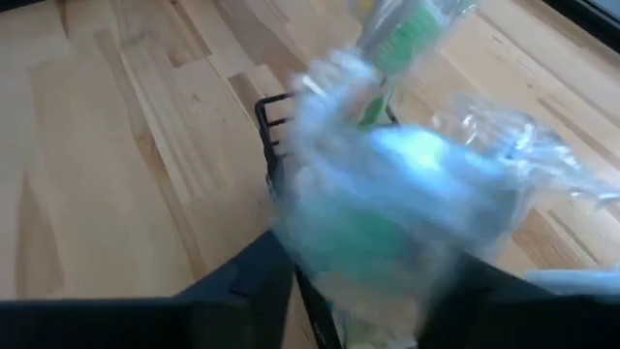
Of pixel <532, 252> and pixel <157, 33>, the one sitting further away is pixel <157, 33>.
Measured from the camera, the farther of pixel <14, 57> and pixel <145, 244> is pixel <14, 57>.
The segment joining pixel <14, 57> and pixel <270, 28> has a length of 11 inches.
Taking depth into account, pixel <157, 33> and pixel <532, 252> are 17 inches apart.
Pixel <270, 28> sits deeper in the scene than pixel <60, 154>, by 3 inches.
Along the camera's viewing axis, pixel <102, 73> is 13 inches out.
